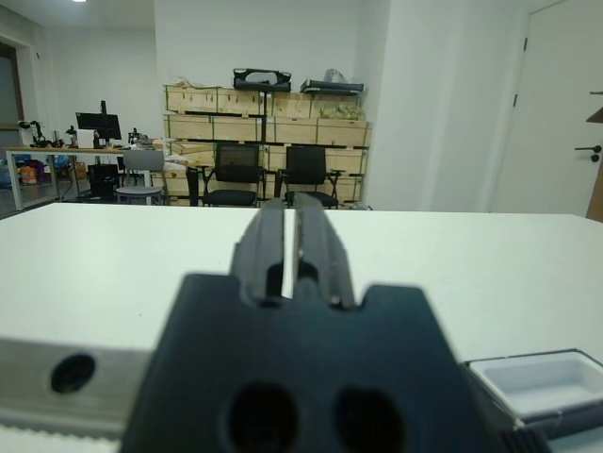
7.5m: is point column 350, row 50 farther than that from the camera? Answer: No.
Tell me the distance between the camera and point column 357, row 66. Answer: Roughly 3.11m.
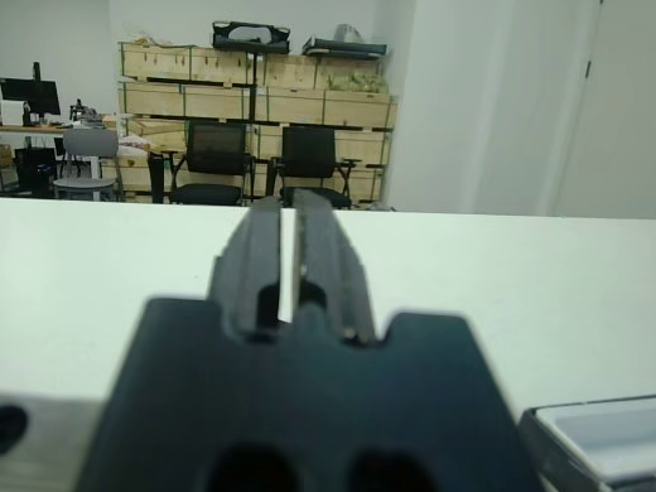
4m: is point column 636, row 189 farther than that from the camera? Answer: No.
Tell me the distance between the camera and point column 153, row 70. Answer: Roughly 2.74m.
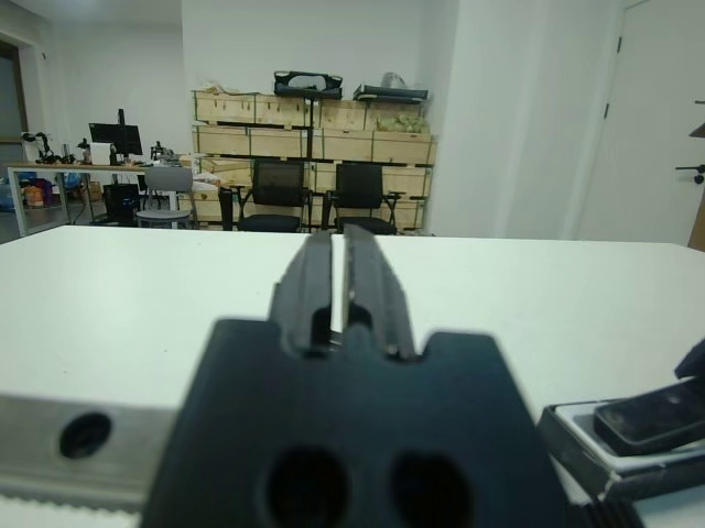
1.5m: is point column 520, row 186 farther than that from the camera? Answer: Yes.
Tell me the distance between the camera and point column 297, row 199. Answer: Roughly 2.87m.
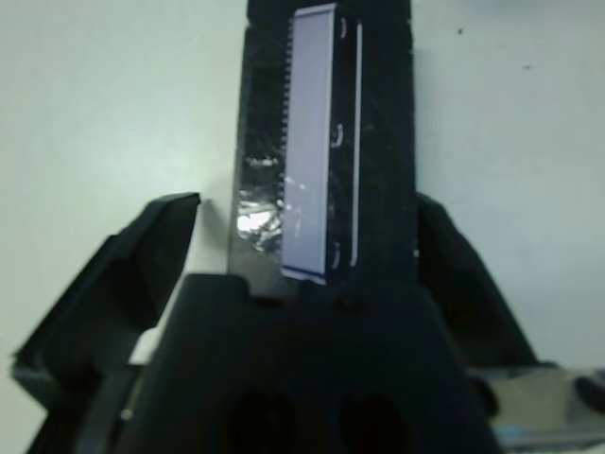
0.04m: is point column 280, row 77 farther than that from the camera? Answer: Yes.
Tell me the distance between the camera and point column 41, row 233. Answer: Roughly 0.11m.
